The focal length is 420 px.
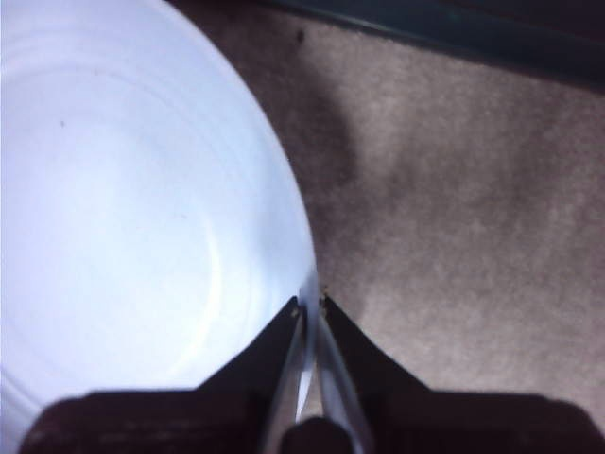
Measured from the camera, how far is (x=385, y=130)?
5.16 inches

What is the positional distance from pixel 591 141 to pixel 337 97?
7.3 cm

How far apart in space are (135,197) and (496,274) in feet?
0.410

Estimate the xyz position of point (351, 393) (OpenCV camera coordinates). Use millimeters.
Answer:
(8, 32, 80)

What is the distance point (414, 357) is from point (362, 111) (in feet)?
0.270

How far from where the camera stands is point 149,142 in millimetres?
147

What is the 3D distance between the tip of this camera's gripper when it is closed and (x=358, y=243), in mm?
26

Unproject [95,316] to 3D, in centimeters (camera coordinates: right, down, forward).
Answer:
(-8.6, 3.6, 17.1)

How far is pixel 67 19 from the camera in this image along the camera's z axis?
138mm

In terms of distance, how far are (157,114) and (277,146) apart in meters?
0.043

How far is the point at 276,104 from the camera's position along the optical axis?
0.137m

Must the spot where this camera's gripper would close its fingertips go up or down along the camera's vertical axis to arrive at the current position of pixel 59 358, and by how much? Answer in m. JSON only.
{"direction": "down", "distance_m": 0.030}

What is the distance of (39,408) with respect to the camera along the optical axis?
0.604ft

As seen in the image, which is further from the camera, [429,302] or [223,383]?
[429,302]

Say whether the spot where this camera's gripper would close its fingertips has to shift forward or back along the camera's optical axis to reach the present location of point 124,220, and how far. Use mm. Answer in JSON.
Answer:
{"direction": "forward", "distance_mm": 24}

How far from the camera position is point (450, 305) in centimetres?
13.6

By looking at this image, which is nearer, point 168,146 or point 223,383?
point 223,383

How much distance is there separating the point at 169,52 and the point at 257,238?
2.57 inches

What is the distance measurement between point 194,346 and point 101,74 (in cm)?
10.2

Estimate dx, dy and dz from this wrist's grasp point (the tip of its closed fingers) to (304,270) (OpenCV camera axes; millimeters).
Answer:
(-1, -13, -6)

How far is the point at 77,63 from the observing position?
0.472 feet

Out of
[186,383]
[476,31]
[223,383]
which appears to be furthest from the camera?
[186,383]

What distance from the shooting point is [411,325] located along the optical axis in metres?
0.141

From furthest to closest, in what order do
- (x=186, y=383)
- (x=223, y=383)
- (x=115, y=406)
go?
1. (x=186, y=383)
2. (x=223, y=383)
3. (x=115, y=406)

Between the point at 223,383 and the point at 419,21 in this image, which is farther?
the point at 419,21

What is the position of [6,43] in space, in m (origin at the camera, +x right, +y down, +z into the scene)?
(-0.104, -0.062, 0.145)

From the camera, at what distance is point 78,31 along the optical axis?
0.139 metres
